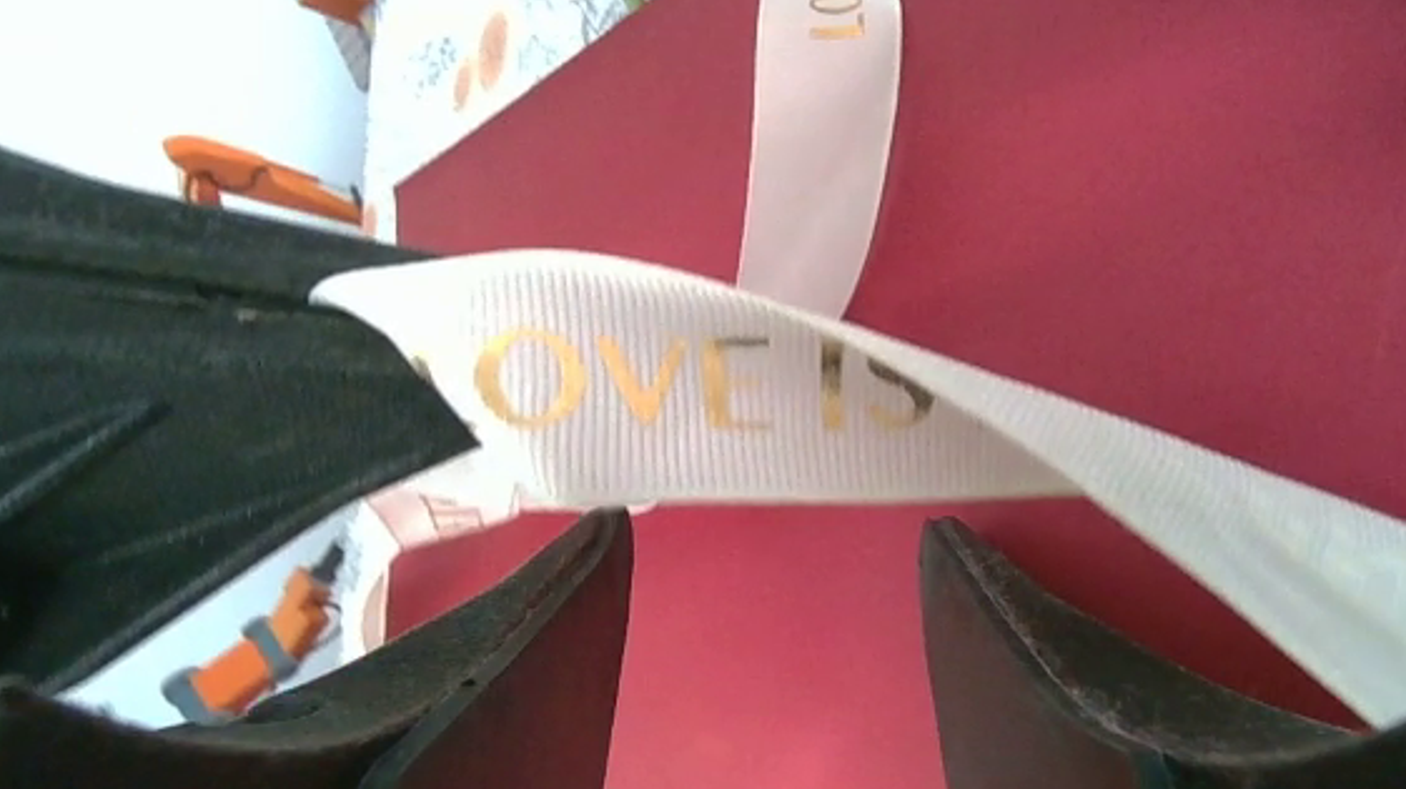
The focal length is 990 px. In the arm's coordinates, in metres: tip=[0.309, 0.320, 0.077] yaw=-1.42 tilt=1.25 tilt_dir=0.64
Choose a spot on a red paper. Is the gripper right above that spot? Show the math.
Red paper: at (1234, 189)
Where the gripper would land: (772, 538)
Gap right in the image ≈ 0.061 m
Gap up in the image ≈ 0.042 m
Image right, in the arm's axes = (cos(yaw), sin(yaw)) = (cos(-1.42), sin(-1.42)) = (0.150, -0.989)
Image up, in the arm's axes = (-sin(yaw), cos(yaw)) = (0.989, 0.150)
Move = gap right · image right + gap up · image up = 0.061 · (0.150, -0.989) + 0.042 · (0.989, 0.150) = (0.051, -0.054) m
New position = tip + move = (0.309, 0.320) + (0.051, -0.054) = (0.360, 0.266) m
Length of the move = √(0.051² + (-0.054)²) = 0.074 m
Lined up (within 0.02 m)? 0.074 ≥ 0.02, so no
